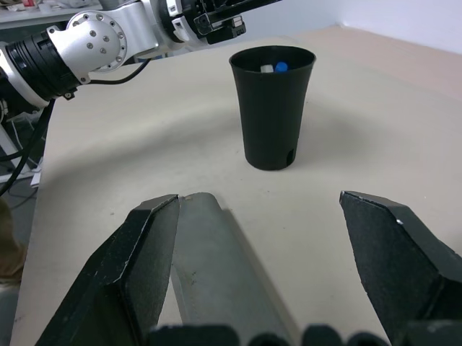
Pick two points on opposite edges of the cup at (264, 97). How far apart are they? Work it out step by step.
Actual size ≈ 12.4 cm
Opposite edges: (250, 163), (275, 46)
Apparent size = √((275 − 250)² + (163 − 46)²) = 120 px
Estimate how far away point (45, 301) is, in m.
0.21
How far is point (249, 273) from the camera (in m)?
0.20
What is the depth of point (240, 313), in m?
0.18
